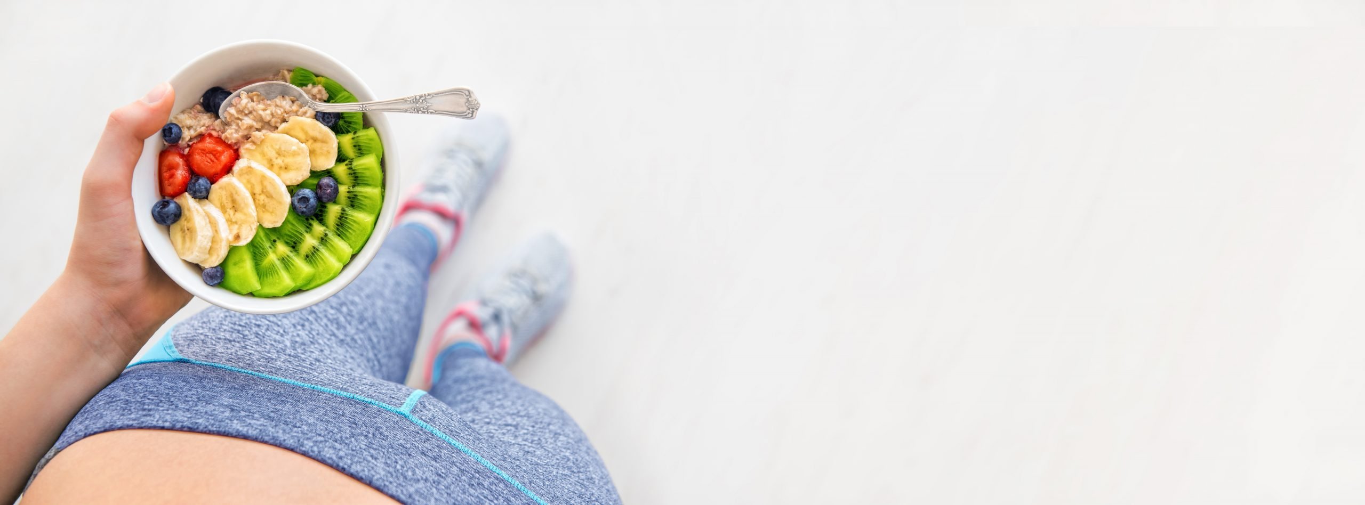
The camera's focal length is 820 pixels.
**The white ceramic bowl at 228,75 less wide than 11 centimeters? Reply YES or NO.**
NO.

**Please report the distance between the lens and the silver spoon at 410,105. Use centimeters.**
55.1

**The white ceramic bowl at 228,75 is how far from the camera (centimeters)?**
52.4

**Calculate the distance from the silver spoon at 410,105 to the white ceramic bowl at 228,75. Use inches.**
4.4

